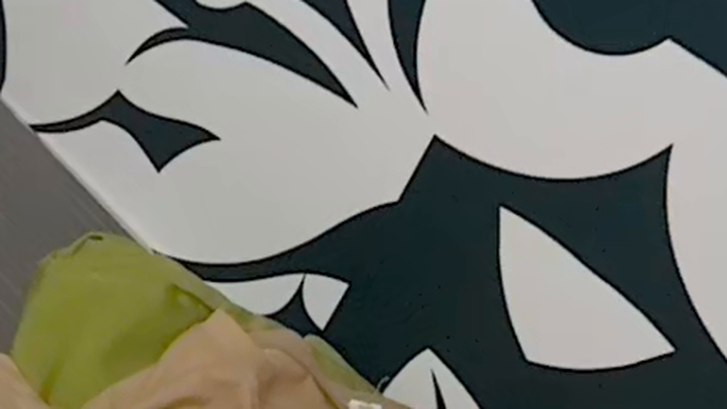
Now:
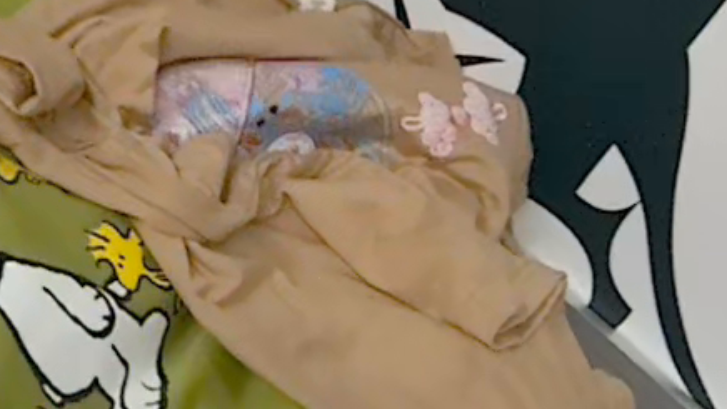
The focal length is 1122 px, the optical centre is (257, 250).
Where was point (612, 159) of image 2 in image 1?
out of view
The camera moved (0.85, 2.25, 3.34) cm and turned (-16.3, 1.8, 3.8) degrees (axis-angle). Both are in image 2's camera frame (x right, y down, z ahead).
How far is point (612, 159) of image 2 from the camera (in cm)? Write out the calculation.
Match in image 1: out of view, so can't triangulate
Estimated depth ≈ 61.6 cm
